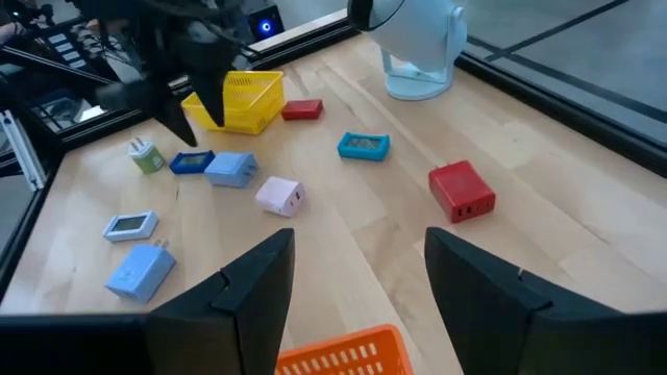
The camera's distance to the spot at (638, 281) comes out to 26.5 cm.
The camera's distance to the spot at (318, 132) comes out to 51.5 cm.
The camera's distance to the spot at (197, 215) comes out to 44.7 cm.
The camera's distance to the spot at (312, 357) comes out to 23.2 cm.
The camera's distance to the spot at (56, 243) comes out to 47.5 cm.
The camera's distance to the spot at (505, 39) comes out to 225.3 cm.
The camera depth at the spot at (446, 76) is 50.4 cm.
